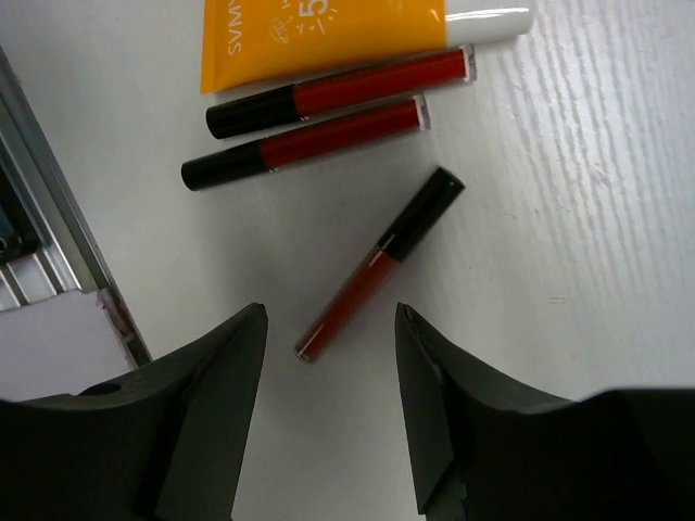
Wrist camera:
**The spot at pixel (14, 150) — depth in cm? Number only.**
20.9

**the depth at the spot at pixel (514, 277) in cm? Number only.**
16.9

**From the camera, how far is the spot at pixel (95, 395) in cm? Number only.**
7.1

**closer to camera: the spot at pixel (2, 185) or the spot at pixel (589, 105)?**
spot at pixel (589, 105)

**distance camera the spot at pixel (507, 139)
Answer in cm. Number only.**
15.5

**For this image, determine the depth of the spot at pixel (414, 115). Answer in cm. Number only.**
15.1

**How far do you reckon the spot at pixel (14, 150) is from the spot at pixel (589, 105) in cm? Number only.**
25.7

